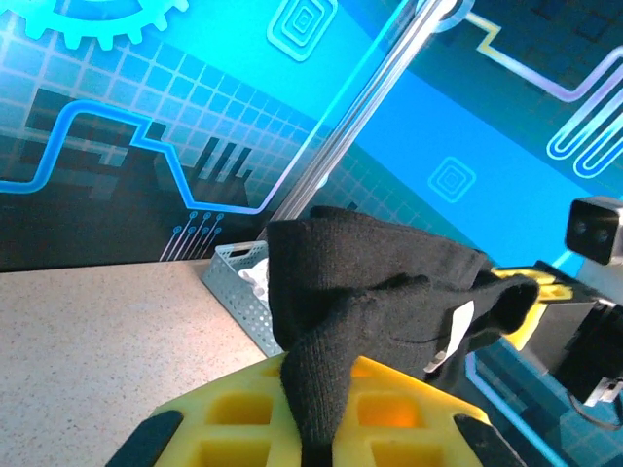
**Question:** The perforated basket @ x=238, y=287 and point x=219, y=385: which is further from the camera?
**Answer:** The perforated basket @ x=238, y=287, I'd say.

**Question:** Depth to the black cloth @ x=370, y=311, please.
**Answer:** Roughly 8.8 cm.

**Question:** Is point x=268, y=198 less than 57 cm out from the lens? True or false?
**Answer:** false

